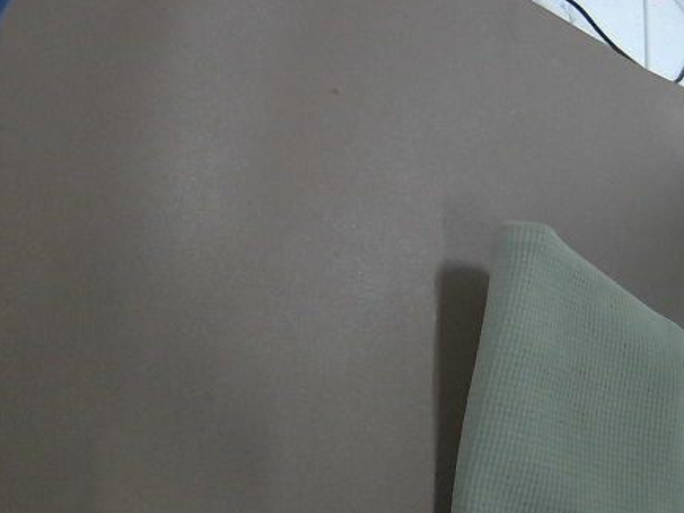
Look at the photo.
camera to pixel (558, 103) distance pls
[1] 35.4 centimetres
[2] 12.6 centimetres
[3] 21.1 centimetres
[1]

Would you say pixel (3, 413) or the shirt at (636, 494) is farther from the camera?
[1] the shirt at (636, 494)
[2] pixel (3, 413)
[1]

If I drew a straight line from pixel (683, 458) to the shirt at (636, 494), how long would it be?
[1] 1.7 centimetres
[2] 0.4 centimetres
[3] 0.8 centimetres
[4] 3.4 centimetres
[4]

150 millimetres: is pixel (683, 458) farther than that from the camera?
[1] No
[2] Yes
[2]

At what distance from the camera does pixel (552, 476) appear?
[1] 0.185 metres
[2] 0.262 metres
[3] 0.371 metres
[2]

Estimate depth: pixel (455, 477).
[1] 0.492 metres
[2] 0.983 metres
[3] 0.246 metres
[3]

